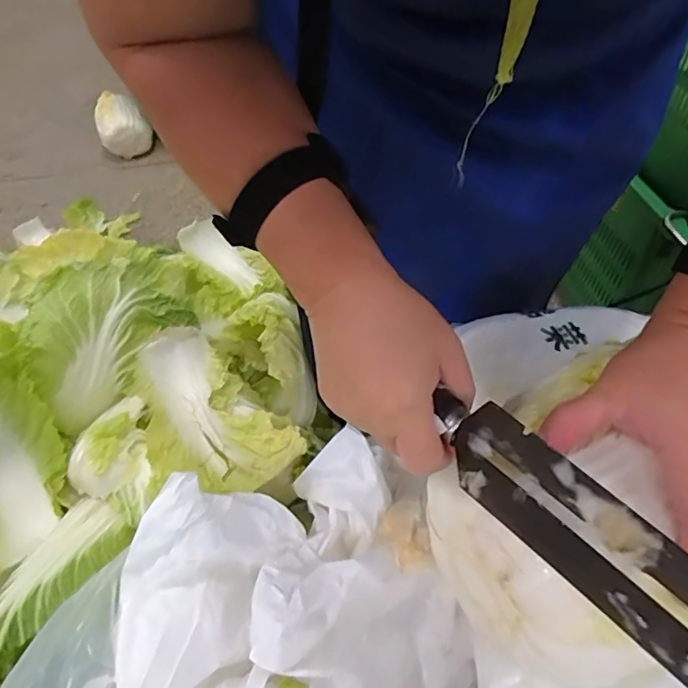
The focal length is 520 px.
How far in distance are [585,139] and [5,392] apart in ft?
2.23

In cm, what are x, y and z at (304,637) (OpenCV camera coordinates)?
(-3.4, 25.7, 45.5)

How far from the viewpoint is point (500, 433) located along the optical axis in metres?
0.26

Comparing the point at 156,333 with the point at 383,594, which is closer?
the point at 383,594

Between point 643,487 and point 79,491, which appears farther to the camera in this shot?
point 79,491

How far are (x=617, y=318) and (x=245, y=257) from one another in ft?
2.00

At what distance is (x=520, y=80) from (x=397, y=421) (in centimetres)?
29.1

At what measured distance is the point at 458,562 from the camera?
1.080 ft

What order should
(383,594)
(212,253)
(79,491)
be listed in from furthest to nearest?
(212,253) > (79,491) > (383,594)

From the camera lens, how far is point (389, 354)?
274 millimetres

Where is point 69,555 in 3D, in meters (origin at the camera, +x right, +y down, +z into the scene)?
(-0.294, 0.227, 0.554)

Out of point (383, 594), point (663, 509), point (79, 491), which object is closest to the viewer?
point (663, 509)

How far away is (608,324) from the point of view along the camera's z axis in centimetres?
55.9

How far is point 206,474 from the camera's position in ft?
2.01

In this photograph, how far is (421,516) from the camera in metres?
0.55

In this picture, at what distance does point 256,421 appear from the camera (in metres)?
0.66

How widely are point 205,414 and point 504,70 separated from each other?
55.0cm

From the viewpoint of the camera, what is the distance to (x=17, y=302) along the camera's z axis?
2.543ft

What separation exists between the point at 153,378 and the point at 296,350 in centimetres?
19.5

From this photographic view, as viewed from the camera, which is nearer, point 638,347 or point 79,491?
point 638,347

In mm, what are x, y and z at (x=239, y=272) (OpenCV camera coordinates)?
(-188, -129, 926)

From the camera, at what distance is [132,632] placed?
1.519 ft
